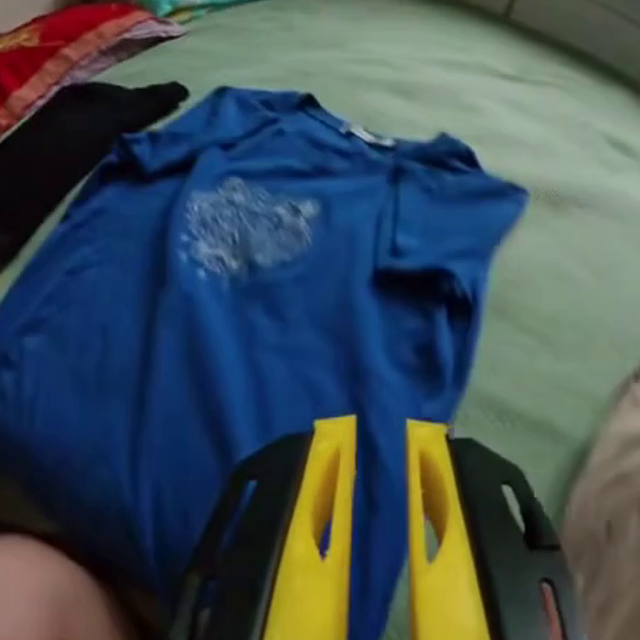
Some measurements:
Farther one, pixel (96, 142) or pixel (290, 376)?
=> Pixel (96, 142) is deeper.
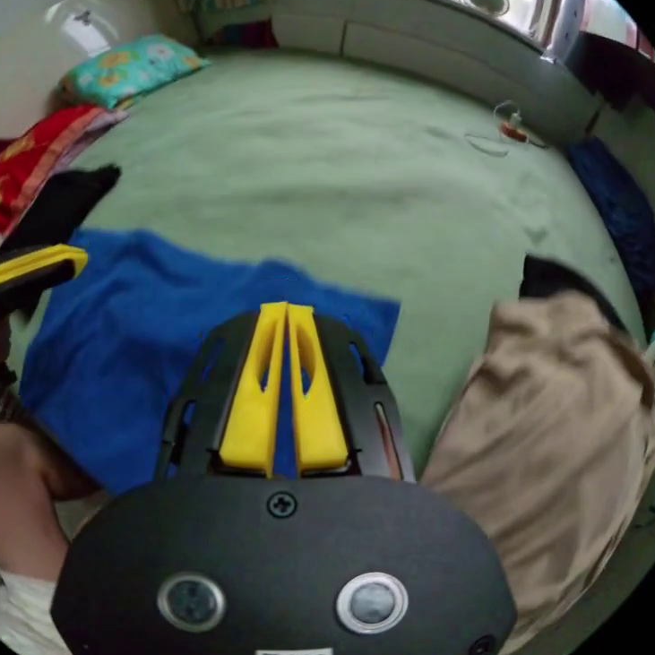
Farther one, pixel (228, 533) or pixel (160, 190)?
=> Pixel (160, 190) is deeper.
